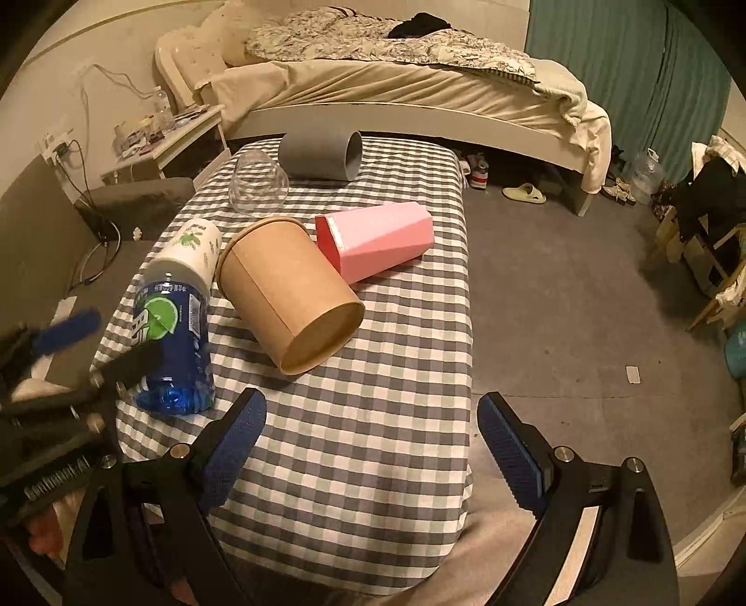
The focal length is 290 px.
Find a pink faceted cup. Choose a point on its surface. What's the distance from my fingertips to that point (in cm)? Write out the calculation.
Where the fingertips would meet: pixel (374, 392), depth ~ 12.9 cm
Pink faceted cup: pixel (377, 240), depth ~ 22.4 cm
Forward = object depth - fingertip depth = 22.4 - 12.9 = 9.5 cm
Right of the fingertips ~ 0.3 cm
Down from the fingertips ~ -9.4 cm
Straight-line distance = sqrt(forward**2 + right**2 + down**2) = sqrt(9.5**2 + 0.3**2 + (-9.4)**2) = 13.4 cm
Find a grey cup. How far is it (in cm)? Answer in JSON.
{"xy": [321, 156], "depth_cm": 31.7}
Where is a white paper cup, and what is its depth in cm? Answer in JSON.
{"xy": [193, 250], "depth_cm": 21.4}
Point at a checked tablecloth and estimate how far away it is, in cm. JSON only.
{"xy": [373, 466], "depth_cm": 17.8}
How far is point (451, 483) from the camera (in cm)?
16.9
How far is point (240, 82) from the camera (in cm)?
87.0
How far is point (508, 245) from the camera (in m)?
1.026
